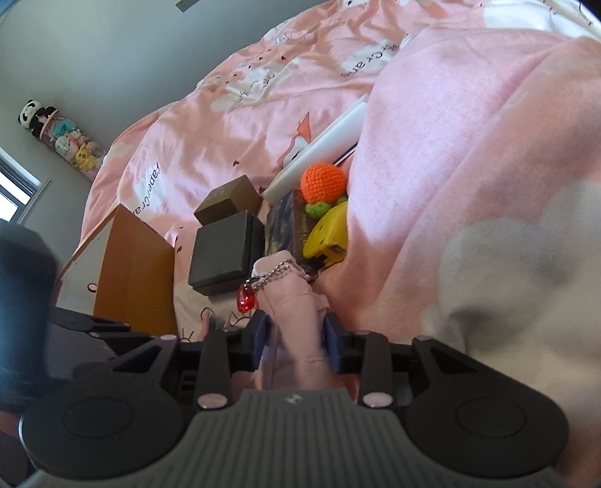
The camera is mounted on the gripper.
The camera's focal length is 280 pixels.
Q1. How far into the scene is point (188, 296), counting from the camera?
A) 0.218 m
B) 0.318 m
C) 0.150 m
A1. B

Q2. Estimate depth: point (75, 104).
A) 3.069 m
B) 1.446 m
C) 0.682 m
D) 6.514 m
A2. B

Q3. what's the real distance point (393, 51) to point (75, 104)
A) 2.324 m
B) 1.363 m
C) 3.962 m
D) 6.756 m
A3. A

